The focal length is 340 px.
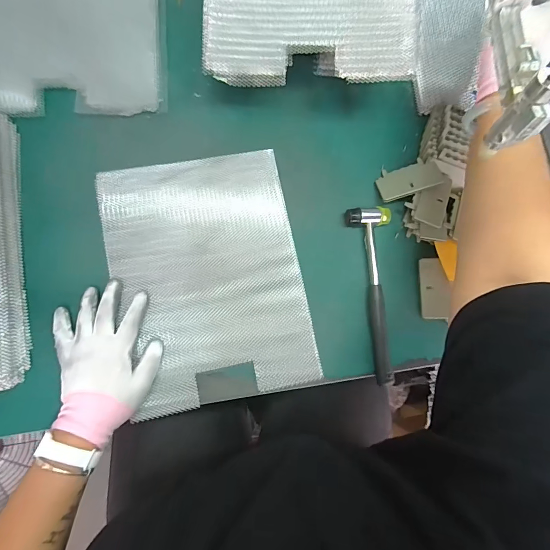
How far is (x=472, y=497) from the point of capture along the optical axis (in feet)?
0.68

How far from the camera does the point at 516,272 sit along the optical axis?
0.31 meters

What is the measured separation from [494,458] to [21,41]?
0.69m

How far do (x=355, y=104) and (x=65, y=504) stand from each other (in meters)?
0.62

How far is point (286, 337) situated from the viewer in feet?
1.52

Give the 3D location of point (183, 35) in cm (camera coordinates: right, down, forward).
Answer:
(-13.5, -35.4, 50.6)

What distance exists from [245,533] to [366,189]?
433 millimetres

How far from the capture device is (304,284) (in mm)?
469

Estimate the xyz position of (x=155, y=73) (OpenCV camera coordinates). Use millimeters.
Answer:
(-171, -288, 490)

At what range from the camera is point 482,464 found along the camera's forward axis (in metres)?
0.22

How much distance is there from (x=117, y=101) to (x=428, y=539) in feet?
1.89

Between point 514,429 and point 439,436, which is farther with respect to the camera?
point 439,436

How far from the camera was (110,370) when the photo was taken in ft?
1.29

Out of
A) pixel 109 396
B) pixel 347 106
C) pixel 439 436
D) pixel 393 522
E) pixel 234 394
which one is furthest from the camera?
pixel 347 106

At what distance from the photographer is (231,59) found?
0.42 meters

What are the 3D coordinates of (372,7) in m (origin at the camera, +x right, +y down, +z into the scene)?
(0.119, -0.327, 0.418)

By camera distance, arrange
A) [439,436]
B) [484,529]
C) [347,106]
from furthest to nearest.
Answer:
[347,106]
[439,436]
[484,529]

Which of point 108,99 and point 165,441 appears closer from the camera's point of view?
point 108,99

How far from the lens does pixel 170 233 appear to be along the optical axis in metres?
0.47

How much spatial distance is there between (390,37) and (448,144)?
6.72 inches

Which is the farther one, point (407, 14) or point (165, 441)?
point (165, 441)

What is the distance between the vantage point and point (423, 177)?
1.596 feet

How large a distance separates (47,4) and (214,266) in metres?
0.44
